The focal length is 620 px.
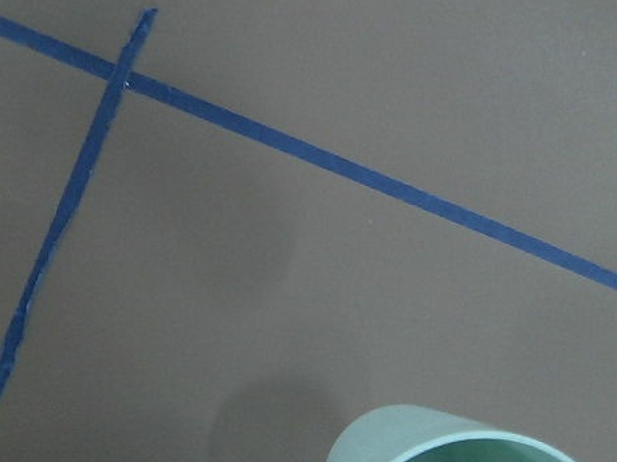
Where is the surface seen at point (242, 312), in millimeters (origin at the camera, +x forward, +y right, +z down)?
(335, -36, 44)

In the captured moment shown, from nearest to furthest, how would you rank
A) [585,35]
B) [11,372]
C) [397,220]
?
[11,372], [397,220], [585,35]

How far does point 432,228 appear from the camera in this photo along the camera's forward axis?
35.7cm

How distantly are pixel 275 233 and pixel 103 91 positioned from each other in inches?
4.55

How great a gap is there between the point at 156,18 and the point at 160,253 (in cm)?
12.3

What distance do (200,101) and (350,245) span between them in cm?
11.2

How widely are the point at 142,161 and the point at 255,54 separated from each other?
8.3 cm

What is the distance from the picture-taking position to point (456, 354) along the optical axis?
360 millimetres

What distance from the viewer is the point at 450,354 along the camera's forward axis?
359mm

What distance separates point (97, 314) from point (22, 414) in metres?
0.064

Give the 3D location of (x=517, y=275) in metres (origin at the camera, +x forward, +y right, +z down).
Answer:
(0.367, 0.121, 0.026)

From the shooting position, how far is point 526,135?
36.8 centimetres

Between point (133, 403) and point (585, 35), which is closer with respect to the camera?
point (133, 403)

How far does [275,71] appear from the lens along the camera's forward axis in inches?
13.35

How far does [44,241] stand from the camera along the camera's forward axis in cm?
31.5

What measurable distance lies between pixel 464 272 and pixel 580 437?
4.94 inches

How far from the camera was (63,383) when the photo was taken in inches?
12.47

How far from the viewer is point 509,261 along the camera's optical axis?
1.202 feet

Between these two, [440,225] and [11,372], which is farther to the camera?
[440,225]

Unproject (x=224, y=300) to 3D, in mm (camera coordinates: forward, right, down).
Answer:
(333, -45, 38)

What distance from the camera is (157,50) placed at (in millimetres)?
327

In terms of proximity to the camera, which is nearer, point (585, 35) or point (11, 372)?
point (11, 372)

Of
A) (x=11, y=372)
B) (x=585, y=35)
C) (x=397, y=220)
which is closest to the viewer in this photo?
(x=11, y=372)
